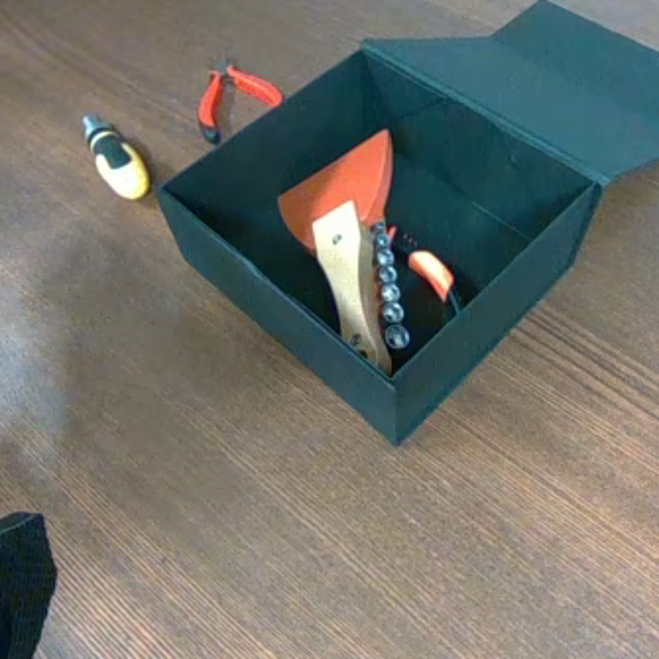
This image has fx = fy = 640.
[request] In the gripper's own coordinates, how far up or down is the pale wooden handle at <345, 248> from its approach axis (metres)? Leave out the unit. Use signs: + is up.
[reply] -0.059
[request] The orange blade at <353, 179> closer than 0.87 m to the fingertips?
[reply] Yes.
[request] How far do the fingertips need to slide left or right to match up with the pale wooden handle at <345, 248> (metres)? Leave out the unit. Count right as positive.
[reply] -0.011
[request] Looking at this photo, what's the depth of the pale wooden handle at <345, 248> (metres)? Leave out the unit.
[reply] 0.408
